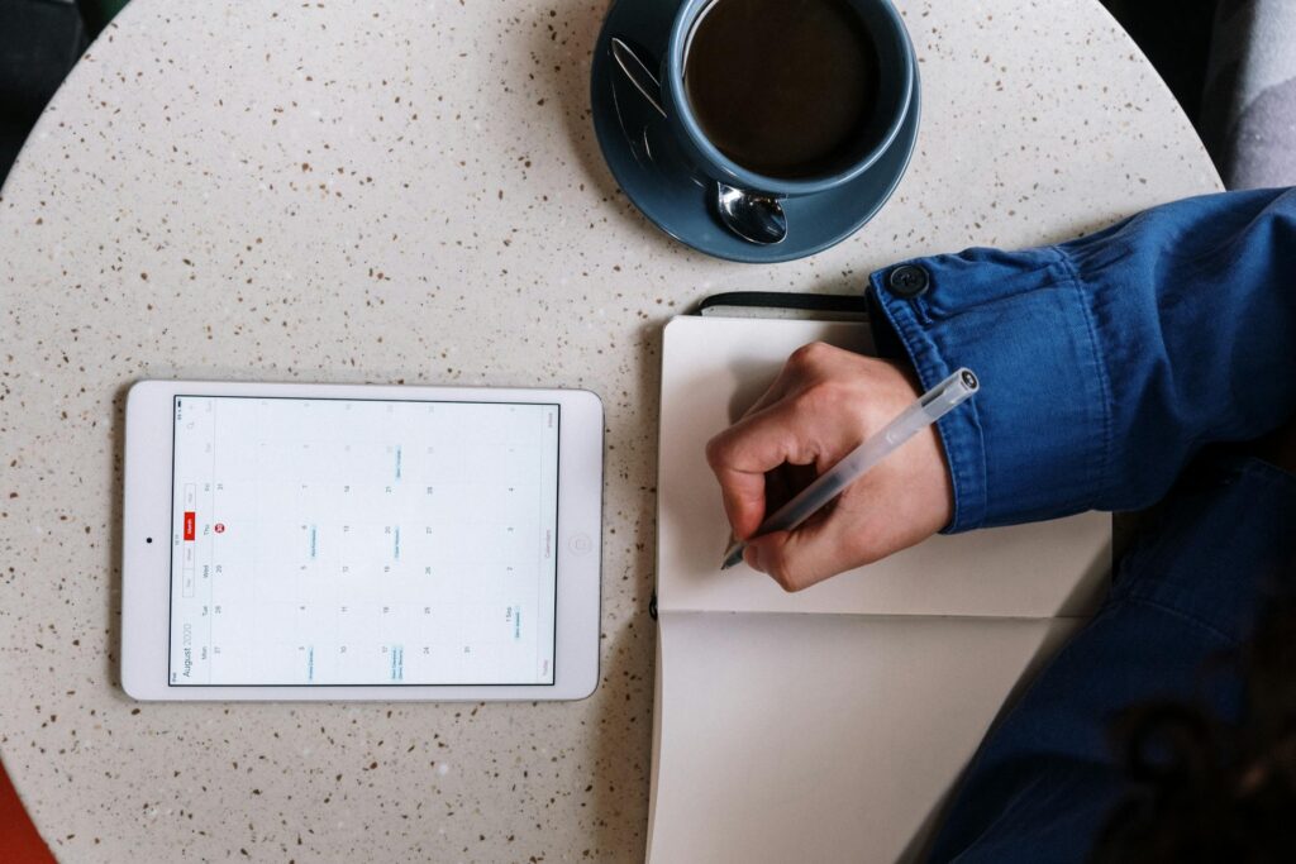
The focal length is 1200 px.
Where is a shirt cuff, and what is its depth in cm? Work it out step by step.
Location: (1015, 373)
Opposite edges: (953, 257), (1062, 514)
Span in pixels = sqrt((1062 - 953)^2 + (514 - 257)^2) = 279 px
Real span ≈ 11.1 cm
Distance from the camera = focal length * real span / span in pixels = 1200 * 11.1 / 279 = 47.7 cm
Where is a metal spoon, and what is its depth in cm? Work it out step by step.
Location: (729, 197)
Opposite edges: (611, 39), (772, 244)
Span in pixels = sqrt((772 - 611)^2 + (244 - 39)^2) = 261 px
Real span ≈ 10.9 cm
Distance from the camera = focal length * real span / span in pixels = 1200 * 10.9 / 261 = 50.1 cm
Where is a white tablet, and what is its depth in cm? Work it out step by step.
Location: (360, 540)
Opposite edges: (122, 540), (600, 548)
Span in pixels = sqrt((600 - 122)^2 + (548 - 540)^2) = 478 px
Real span ≈ 20.2 cm
Distance from the camera = focal length * real span / span in pixels = 1200 * 20.2 / 478 = 50.7 cm
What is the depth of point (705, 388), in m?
0.519
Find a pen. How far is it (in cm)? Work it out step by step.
Location: (866, 456)
Opposite edges: (720, 564), (975, 376)
Span in pixels = sqrt((975 - 720)^2 + (564 - 376)^2) = 317 px
Real span ≈ 11.9 cm
Distance from the camera = focal length * real span / span in pixels = 1200 * 11.9 / 317 = 45.0 cm
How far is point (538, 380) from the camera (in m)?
0.524
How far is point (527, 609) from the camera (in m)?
0.515
